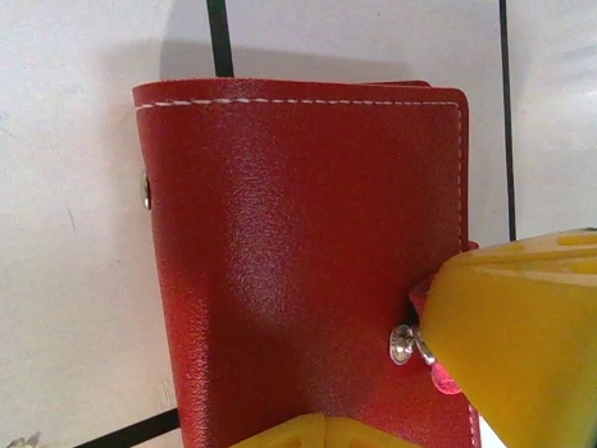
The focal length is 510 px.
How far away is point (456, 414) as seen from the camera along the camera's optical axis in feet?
0.364

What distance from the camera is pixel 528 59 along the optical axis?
16.5cm

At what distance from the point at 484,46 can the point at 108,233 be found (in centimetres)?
12.0

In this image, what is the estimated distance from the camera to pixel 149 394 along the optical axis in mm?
89

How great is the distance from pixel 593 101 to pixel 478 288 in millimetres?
150

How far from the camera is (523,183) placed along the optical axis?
166mm

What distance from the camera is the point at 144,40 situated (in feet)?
0.289

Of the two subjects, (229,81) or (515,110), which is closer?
(229,81)

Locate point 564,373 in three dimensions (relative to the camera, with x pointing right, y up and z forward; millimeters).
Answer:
(38, -21, 69)

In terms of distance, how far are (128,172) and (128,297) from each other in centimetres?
2.1

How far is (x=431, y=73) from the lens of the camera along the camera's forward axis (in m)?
0.135

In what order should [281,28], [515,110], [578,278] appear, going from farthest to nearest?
[515,110] → [281,28] → [578,278]

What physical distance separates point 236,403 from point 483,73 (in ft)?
0.390

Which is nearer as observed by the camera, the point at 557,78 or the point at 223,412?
the point at 223,412

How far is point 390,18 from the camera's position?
0.125 metres

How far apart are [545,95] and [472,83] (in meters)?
0.043

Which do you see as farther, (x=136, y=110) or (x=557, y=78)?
(x=557, y=78)

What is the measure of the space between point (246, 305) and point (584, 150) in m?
0.168

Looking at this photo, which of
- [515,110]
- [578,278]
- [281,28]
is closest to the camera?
[578,278]

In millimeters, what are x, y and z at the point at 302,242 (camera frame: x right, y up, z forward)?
(1, -3, 86)

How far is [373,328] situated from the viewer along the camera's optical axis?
97 mm

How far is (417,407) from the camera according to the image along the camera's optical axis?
10.4 centimetres

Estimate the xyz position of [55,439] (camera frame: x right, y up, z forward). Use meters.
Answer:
(-0.039, -0.035, 0.079)
